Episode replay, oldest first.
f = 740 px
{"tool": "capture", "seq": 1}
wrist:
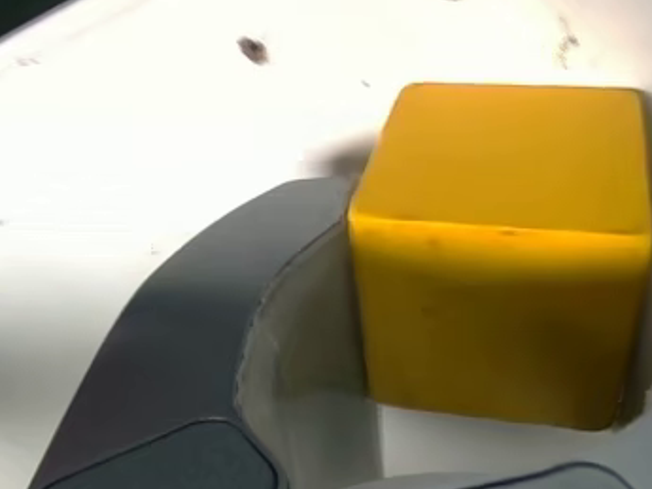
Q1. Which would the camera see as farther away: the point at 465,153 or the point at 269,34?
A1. point at 269,34

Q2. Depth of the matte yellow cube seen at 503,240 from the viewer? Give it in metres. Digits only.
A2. 0.095

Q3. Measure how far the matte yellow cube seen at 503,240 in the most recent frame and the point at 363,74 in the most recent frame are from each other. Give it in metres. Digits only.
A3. 0.051

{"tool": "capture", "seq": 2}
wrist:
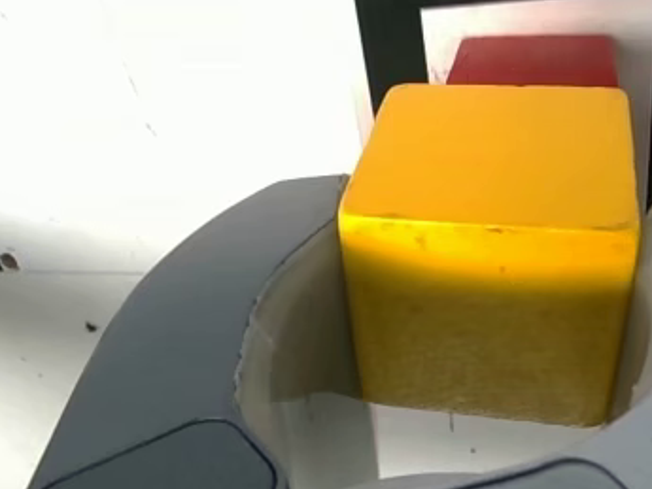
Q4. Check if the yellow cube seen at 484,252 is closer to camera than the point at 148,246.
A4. yes

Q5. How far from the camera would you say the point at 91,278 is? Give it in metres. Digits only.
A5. 0.300

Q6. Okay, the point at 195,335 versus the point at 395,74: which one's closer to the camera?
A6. point at 195,335

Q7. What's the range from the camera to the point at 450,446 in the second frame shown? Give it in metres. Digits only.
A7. 0.300

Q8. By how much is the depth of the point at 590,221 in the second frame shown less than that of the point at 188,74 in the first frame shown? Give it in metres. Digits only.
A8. 0.049

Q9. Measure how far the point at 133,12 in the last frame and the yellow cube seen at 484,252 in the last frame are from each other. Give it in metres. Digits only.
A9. 0.169

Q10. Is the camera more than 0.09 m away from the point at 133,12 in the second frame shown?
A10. yes

